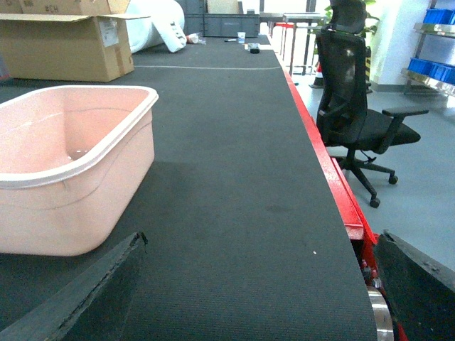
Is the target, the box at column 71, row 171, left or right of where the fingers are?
Left.
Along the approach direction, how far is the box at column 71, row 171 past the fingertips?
164 mm.
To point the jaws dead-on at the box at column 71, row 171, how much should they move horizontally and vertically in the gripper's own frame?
168 mm to the left, 64 mm down.
